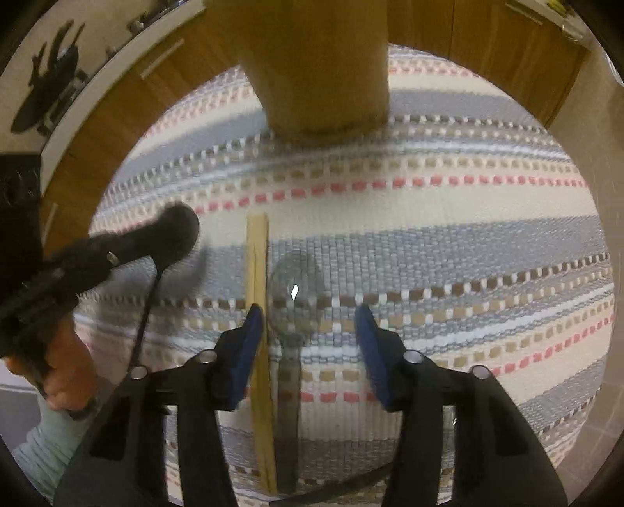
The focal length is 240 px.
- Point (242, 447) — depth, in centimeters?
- Around 11.6 centimeters
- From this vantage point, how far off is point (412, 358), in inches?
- Around 2.9 inches
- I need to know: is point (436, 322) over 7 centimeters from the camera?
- Yes
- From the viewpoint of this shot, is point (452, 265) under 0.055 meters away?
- No
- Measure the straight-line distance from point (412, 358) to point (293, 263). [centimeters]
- Around 8.8 centimeters
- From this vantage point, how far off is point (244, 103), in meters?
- Around 0.190 meters
